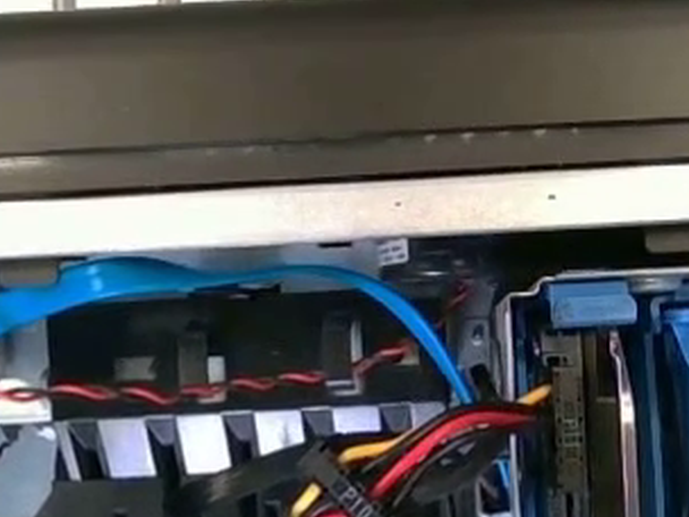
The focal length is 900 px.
- Estimate how far from the lens the spot at (560, 497) is. Reply in plain English.
- 176 millimetres or so.
- What's the distance from my viewpoint to the disk at (585, 475)? Reply in plain English.
- Roughly 175 millimetres from the viewpoint.
- Is the spot at (397, 7) nearer the camera than the spot at (429, 354) is? Write 1 for yes and 0 for no.
- 1
- Tell me how far into the scene the spot at (547, 223) sits, measured from the camera. Reply in plain English.
- About 163 millimetres.
- Compute the depth of the spot at (236, 454) in camera coordinates. Reply in plain English.
- 242 millimetres, roughly.
